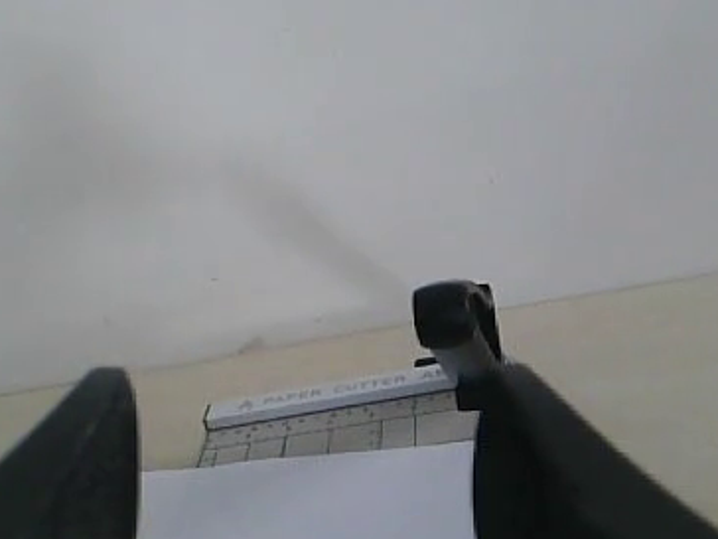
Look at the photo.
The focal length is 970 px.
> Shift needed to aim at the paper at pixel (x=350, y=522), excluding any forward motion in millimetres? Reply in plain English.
To point right at the paper, I need to shift 24 millimeters right and 268 millimeters down.
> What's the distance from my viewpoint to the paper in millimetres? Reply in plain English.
The camera is separated from the paper by 497 millimeters.
